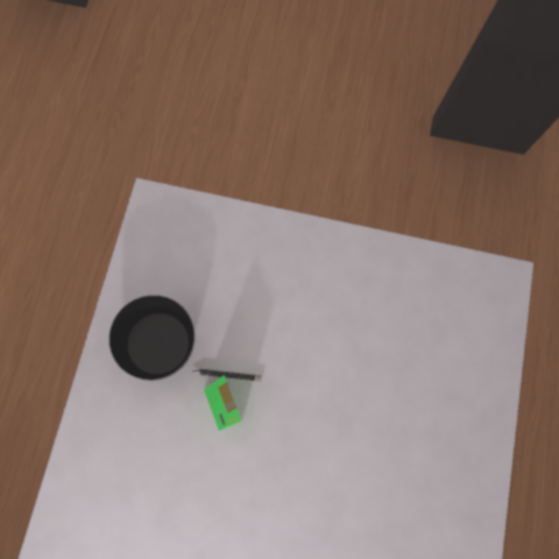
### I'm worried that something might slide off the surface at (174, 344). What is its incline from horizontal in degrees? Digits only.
0

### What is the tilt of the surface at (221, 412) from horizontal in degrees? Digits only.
63

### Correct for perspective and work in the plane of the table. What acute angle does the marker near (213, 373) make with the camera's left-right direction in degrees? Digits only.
5

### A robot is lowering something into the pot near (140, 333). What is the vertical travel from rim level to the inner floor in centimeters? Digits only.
8

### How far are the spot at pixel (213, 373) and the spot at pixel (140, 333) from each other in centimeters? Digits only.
18

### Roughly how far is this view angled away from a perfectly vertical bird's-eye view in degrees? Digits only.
16

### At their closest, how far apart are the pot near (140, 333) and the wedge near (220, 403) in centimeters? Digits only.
6

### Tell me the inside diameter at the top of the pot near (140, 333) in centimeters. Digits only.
17

